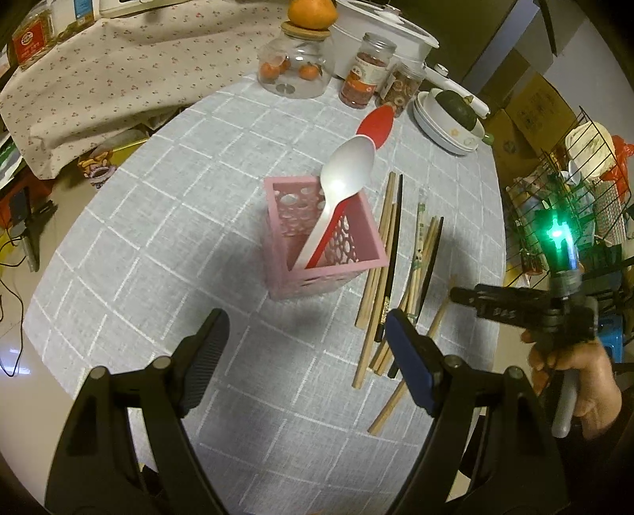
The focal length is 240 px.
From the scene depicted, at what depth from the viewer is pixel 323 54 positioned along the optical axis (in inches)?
12.32

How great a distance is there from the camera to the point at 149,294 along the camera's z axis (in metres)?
0.20

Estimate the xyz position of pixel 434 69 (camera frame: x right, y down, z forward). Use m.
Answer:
(0.290, -0.406, 0.380)

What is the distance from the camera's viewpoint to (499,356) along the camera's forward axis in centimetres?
52.8

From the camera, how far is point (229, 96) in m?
0.33

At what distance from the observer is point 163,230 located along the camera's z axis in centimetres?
22.9

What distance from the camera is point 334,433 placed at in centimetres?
19.2

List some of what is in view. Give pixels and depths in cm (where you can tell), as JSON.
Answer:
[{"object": "grey checked cloth", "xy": [178, 197], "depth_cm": 24.7}, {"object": "white pot", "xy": [352, 27]}, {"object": "red spoon", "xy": [377, 123], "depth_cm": 15.6}, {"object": "wire rack", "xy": [571, 206]}, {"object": "white spoon", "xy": [349, 168], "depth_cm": 16.0}, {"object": "pink perforated holder", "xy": [310, 283]}]

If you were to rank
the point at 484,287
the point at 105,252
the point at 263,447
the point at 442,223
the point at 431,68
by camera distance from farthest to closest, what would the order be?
the point at 431,68 > the point at 442,223 > the point at 484,287 > the point at 105,252 > the point at 263,447

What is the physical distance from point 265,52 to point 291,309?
0.40 metres

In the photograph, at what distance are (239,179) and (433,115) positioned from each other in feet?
1.26

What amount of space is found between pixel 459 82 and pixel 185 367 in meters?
0.90

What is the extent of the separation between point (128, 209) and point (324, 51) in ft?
1.25

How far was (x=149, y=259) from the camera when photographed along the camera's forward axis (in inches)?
8.45

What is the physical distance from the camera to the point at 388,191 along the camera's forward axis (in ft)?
1.05

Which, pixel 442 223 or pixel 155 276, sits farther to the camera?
pixel 442 223

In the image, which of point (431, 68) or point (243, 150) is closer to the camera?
point (243, 150)

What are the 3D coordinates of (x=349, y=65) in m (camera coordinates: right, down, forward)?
(0.084, -0.358, 0.370)
